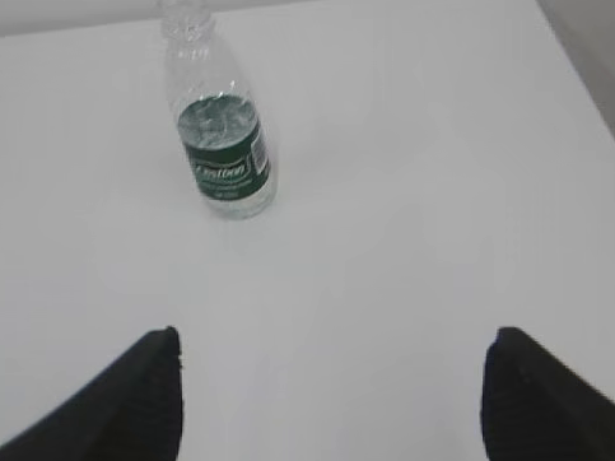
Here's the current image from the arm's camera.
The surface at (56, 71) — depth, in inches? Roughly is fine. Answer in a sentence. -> The range from the camera to the surface at (56, 71) is 25 inches.
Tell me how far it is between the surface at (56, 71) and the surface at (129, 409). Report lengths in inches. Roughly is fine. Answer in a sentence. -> The real-world distance between the surface at (56, 71) and the surface at (129, 409) is approximately 24 inches.
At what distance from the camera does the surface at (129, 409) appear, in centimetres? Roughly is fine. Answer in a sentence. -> Along the camera's viewing axis, the surface at (129, 409) is 9 centimetres out.
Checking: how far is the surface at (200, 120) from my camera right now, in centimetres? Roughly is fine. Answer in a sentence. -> From the viewpoint of this photo, the surface at (200, 120) is 42 centimetres away.
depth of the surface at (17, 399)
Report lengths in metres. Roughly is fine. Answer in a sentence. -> From where the picture was taken, the surface at (17, 399) is about 0.40 metres away.
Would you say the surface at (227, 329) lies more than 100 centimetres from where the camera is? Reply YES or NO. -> NO
